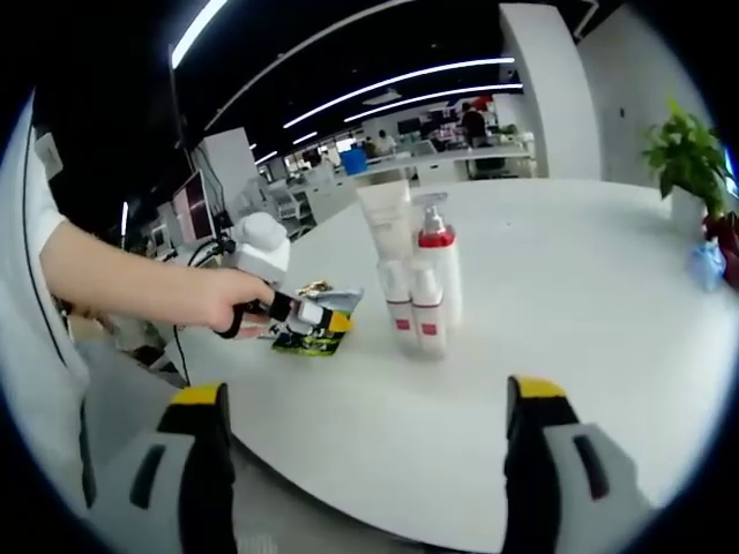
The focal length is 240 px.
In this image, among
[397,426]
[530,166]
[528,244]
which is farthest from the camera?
[530,166]

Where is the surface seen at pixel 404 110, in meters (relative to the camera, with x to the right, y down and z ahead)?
(0.824, -3.618, 4.365)

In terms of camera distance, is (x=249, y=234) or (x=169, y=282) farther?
(x=249, y=234)

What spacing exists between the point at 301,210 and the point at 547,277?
3.54 m

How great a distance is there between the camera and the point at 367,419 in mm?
213

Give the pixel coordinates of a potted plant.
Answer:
[687, 156]

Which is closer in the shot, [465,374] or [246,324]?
[465,374]

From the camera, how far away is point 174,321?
17.3cm

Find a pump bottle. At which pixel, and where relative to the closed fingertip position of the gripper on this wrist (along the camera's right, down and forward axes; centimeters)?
(437, 260), offset (6.0, -7.1, 11.2)

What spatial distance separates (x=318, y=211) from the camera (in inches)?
122.12

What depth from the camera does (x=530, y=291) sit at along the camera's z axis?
0.29 m

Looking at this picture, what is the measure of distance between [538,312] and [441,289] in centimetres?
16.0

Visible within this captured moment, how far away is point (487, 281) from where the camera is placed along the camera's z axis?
348 mm

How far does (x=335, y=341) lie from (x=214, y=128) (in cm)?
523.3

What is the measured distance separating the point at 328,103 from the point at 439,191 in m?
4.68

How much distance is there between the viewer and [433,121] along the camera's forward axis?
4.11 metres

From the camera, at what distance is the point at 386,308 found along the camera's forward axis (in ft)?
1.21

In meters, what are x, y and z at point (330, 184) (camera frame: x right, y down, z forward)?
(-0.455, -1.145, 2.869)

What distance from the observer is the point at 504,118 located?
151.49 inches
